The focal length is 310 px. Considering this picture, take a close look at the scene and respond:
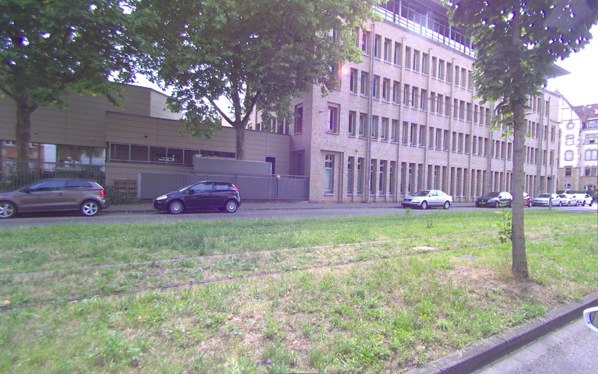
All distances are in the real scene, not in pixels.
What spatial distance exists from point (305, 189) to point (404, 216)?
972cm

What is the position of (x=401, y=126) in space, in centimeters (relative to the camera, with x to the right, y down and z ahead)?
(929, -560, 2838)

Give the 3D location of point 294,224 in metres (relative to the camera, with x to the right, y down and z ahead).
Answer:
(-0.22, 1.10, 10.05)

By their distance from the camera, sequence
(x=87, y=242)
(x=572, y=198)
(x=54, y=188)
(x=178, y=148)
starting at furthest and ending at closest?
(x=572, y=198) > (x=178, y=148) > (x=54, y=188) > (x=87, y=242)

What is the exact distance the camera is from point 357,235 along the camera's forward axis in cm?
836

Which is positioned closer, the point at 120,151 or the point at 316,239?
the point at 316,239

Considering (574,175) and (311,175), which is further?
(574,175)

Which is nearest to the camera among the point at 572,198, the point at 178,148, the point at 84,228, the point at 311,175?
the point at 84,228

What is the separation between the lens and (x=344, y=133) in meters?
24.1

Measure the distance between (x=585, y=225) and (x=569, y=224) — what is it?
2.89ft

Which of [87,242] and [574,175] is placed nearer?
[87,242]

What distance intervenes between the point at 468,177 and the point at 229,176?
87.6ft

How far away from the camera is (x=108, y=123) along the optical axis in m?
18.6

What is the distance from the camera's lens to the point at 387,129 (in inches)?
1057

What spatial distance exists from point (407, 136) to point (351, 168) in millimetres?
7214

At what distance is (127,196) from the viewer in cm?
1649

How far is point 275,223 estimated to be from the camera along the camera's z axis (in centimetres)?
995

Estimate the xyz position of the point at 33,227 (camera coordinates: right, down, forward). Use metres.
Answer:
(-6.85, 0.95, 7.84)

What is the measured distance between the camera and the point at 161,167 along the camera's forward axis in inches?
796

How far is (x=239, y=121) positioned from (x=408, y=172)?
17.1 meters

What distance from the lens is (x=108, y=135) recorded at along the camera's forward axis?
18612 mm

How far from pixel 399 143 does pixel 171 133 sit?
18.8 metres

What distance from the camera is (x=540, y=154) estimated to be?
43366mm
